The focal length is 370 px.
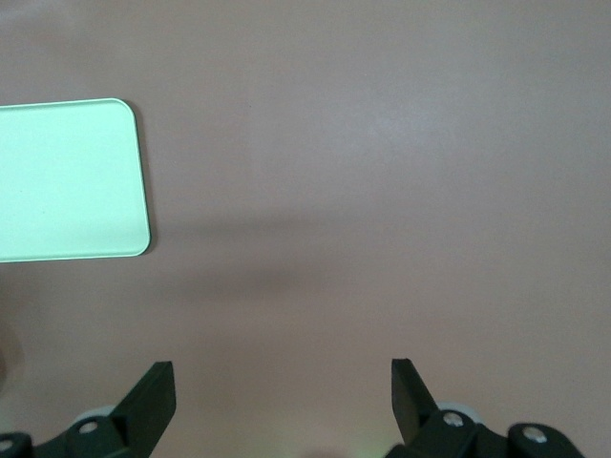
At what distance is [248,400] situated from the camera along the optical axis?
694 mm

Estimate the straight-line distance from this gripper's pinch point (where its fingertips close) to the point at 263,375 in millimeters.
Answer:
564

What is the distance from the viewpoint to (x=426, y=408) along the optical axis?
0.114 metres

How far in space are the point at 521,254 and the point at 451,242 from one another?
0.119 metres

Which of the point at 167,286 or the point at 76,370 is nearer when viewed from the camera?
the point at 167,286

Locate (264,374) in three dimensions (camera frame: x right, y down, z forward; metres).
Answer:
(-0.080, 0.267, 0.682)

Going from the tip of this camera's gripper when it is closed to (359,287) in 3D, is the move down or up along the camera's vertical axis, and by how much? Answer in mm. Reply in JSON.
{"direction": "down", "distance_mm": 39}

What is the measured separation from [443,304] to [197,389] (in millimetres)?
481

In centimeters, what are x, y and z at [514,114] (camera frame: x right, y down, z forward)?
(32.3, -18.3, 57.4)

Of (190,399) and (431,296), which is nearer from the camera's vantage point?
(431,296)

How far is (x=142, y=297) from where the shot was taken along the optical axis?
0.671 metres

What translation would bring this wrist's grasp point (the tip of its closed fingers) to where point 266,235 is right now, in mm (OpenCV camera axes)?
(-60, -52, 471)

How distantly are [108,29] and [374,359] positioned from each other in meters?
0.715

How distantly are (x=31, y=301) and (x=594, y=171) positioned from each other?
100.6 centimetres

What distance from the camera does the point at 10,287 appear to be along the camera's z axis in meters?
0.684

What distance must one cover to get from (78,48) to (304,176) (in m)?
0.425

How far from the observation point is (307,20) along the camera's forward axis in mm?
570

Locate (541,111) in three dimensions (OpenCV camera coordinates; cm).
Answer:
(36.5, -18.6, 57.1)

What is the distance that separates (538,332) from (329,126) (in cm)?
50.4

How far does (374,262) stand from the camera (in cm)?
63.1

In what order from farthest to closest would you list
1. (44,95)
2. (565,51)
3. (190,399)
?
(190,399), (44,95), (565,51)

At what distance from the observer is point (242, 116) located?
1.975 ft

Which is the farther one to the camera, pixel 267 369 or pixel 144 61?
pixel 267 369

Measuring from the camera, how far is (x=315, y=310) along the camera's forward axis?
2.145 ft

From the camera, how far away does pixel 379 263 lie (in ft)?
2.071

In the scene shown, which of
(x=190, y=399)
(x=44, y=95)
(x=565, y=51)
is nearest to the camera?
(x=565, y=51)

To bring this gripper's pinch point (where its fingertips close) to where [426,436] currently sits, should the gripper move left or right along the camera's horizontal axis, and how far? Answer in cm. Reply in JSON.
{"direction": "right", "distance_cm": 4.3}
